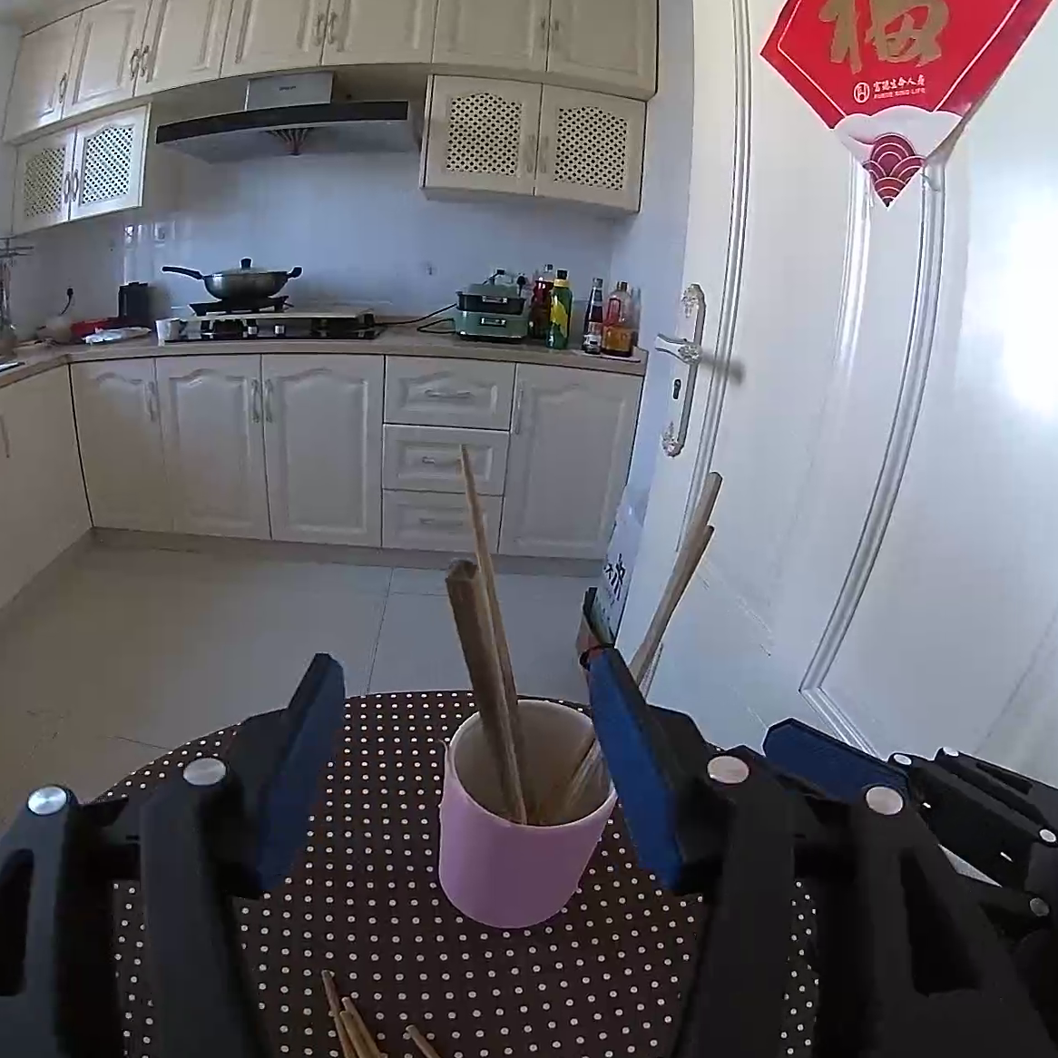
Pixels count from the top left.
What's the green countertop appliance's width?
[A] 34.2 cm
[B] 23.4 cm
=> B
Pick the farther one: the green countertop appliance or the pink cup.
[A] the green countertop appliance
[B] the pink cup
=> A
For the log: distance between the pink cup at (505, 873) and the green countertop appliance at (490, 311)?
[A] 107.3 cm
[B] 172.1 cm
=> B
